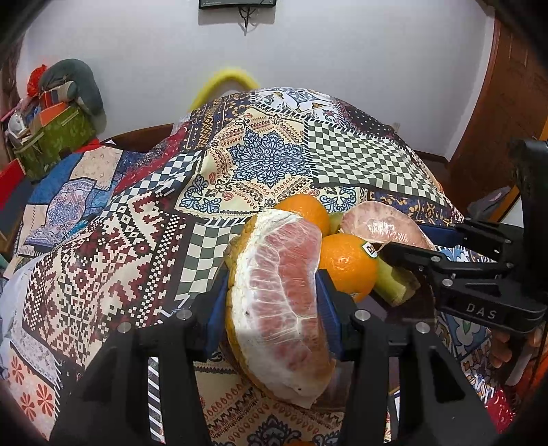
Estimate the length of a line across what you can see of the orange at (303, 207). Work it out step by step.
Actual size ~ 4.3 cm
Edges: (286, 198), (330, 223)
Size in pixels = sqrt((330 - 286)**2 + (223 - 198)**2) = 51 px
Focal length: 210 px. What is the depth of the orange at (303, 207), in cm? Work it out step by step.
Distance = focal length * actual size / size in pixels = 210 * 4.3 / 51 = 17.7 cm
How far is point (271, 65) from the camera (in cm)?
98.0
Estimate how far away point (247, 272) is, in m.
0.100
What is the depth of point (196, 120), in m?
0.416
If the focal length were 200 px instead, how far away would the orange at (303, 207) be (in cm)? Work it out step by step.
Distance = focal length * actual size / size in pixels = 200 * 4.3 / 51 = 16.9 cm
